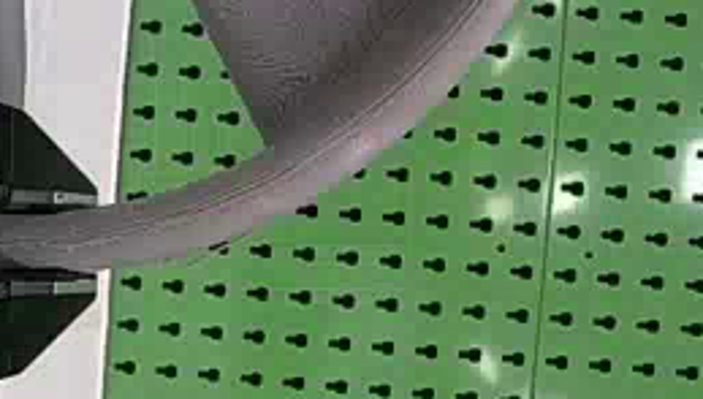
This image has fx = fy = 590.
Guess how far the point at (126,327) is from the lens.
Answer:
It's about 0.668 m away.
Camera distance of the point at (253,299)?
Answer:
Roughly 0.668 m.
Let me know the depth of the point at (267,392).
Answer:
Somewhere near 0.661 m.
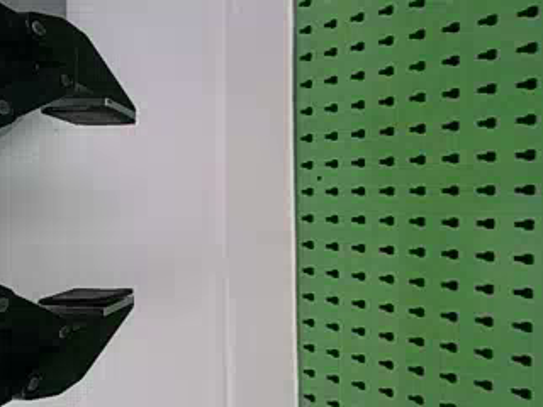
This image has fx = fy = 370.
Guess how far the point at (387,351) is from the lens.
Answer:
It's about 0.611 m away.
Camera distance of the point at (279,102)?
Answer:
Roughly 0.657 m.
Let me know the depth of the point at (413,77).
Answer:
Somewhere near 0.579 m.
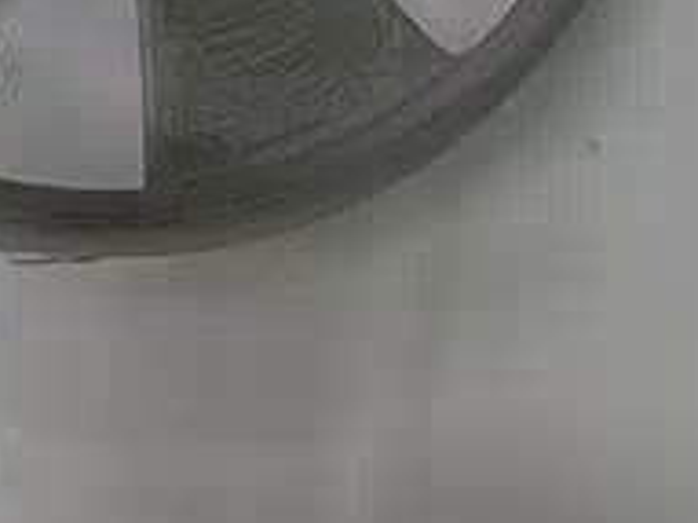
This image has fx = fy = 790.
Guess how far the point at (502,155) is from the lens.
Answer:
It's about 0.248 m away.
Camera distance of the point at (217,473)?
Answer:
Roughly 0.230 m.
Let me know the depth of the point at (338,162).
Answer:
Somewhere near 0.196 m.
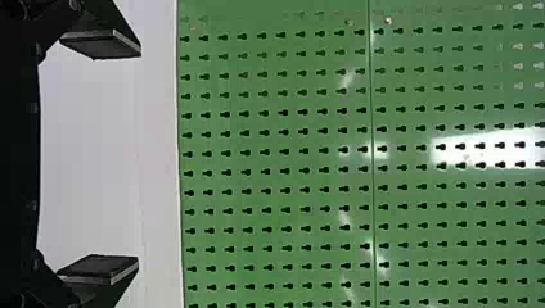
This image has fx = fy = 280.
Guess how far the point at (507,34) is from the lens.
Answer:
It's about 0.709 m away.
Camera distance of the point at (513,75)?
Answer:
Roughly 0.707 m.
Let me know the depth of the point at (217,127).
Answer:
Somewhere near 0.723 m.
